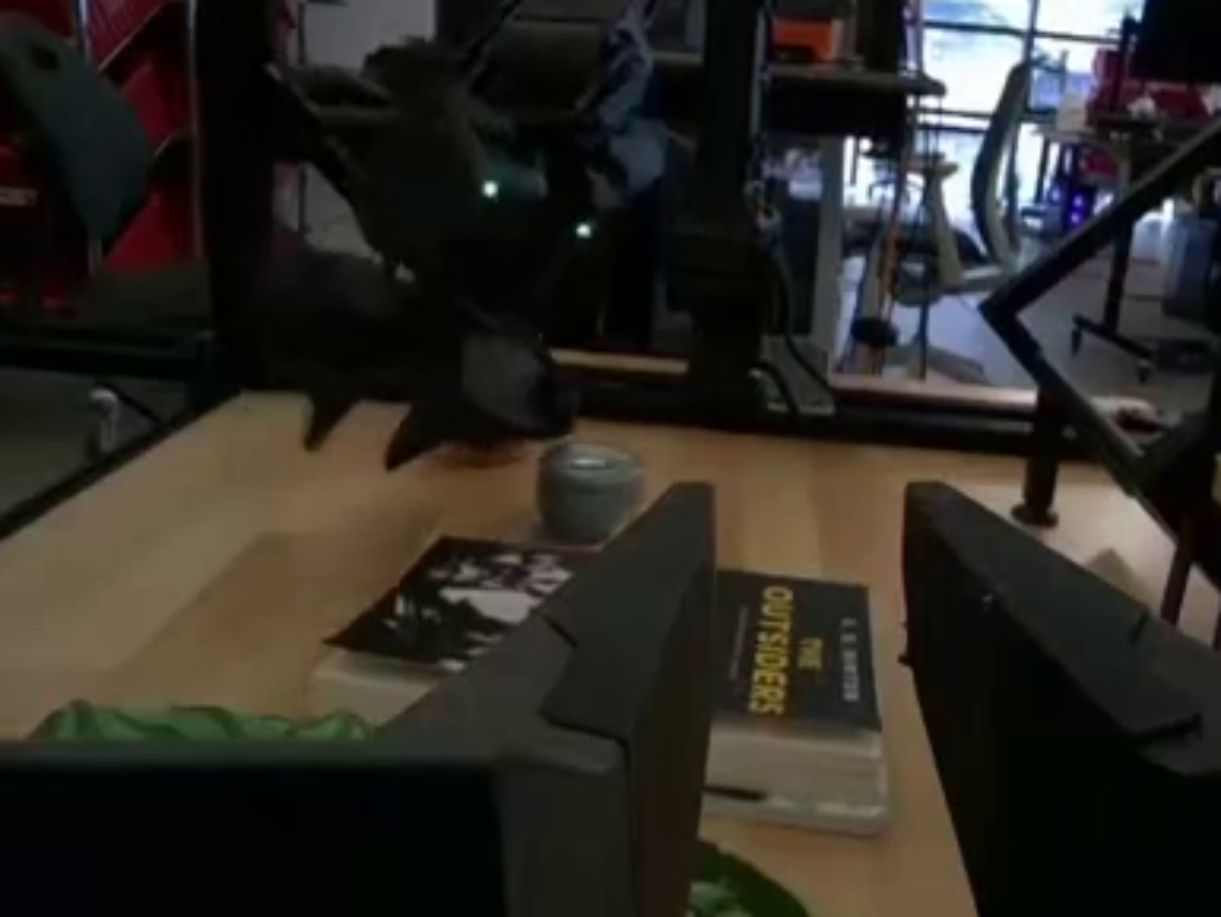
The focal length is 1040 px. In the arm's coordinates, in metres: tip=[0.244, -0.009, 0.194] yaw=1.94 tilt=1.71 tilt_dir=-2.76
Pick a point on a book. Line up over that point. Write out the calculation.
Book: at (800, 747)
Going straight down, the gripper lands: below the picture
Error right in the picture ≈ 0.038 m
Error up in the picture ≈ 0.225 m
Picture right, in the arm's axes = (cos(yaw), sin(yaw)) = (cos(1.94), sin(1.94)) = (-0.361, 0.933)
Picture up, in the arm's axes = (-sin(yaw), cos(yaw)) = (-0.933, -0.361)
Move = error right · picture right + error up · picture up = 0.038 · (-0.361, 0.933) + 0.225 · (-0.933, -0.361) = (-0.224, -0.046) m
Goal = tip + move = (0.244, -0.009) + (-0.224, -0.046) = (0.020, -0.055) m
Distance to move = √((-0.224)² + (-0.046)²) = 0.229 m
Lined up before moving (within 0.02 m)? 0.229 ≥ 0.02, so no
